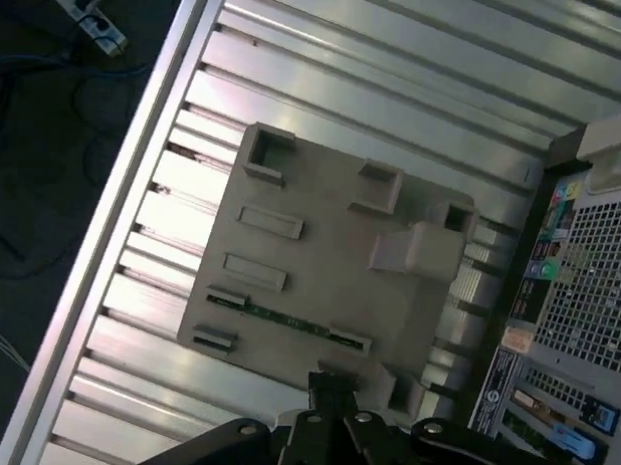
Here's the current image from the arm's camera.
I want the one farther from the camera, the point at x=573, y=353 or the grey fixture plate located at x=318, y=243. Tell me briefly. The grey fixture plate located at x=318, y=243, I'd say.
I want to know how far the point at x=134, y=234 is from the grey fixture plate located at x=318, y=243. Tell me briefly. 0.165 m or so.
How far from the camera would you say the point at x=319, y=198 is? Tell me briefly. The point at x=319, y=198 sits about 0.355 m away.
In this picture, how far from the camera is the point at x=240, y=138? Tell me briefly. It's 0.362 m away.
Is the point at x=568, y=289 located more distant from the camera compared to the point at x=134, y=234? Nope
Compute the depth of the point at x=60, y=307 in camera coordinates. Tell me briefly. The point at x=60, y=307 sits about 0.347 m away.
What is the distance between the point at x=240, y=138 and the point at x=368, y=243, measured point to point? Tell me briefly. Just about 0.149 m.
